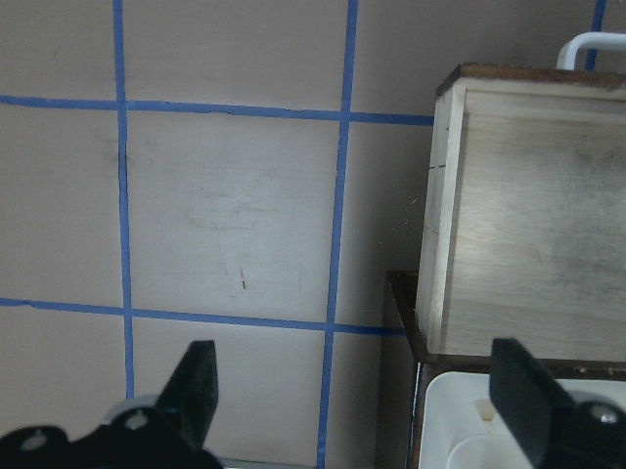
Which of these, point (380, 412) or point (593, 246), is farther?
point (380, 412)

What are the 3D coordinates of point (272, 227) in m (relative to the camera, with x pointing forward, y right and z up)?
(0.508, -0.054, 0.006)

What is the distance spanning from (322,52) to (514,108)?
209mm

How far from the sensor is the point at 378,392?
540mm

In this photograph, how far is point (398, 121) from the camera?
47.7 cm

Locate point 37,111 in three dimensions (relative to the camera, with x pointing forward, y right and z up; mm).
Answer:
(497, -309, 132)

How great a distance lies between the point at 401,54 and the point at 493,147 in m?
0.16

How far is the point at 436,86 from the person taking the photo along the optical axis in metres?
0.47

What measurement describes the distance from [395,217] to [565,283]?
18.2cm

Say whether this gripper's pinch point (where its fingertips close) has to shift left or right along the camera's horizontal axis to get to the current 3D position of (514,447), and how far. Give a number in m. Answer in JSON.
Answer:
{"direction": "right", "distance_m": 0.089}

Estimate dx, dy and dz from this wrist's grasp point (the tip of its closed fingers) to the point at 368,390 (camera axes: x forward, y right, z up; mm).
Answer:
(383, 44, -148)

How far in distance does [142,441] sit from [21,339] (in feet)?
1.89

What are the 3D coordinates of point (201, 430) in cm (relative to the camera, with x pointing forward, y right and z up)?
(12.6, -3.3, -5.4)

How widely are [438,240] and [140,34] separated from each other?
37.2cm

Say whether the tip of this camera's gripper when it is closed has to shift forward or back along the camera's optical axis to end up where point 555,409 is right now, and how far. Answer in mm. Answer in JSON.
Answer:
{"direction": "back", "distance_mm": 53}

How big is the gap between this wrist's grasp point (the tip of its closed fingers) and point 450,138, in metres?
0.21

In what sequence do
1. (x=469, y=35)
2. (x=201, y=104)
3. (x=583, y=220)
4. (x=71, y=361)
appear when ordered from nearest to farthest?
(x=583, y=220)
(x=469, y=35)
(x=201, y=104)
(x=71, y=361)

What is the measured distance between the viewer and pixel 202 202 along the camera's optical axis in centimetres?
50.7

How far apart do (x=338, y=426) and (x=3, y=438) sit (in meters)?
0.51

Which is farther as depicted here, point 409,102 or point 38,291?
point 38,291

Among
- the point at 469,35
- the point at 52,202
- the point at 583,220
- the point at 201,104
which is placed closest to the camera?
the point at 583,220

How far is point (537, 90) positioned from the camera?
0.31m

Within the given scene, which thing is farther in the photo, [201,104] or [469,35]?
[201,104]

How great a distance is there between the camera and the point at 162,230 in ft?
1.70

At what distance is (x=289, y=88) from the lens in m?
0.48

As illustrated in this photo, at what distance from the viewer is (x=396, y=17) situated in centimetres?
45.6

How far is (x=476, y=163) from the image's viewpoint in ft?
1.20
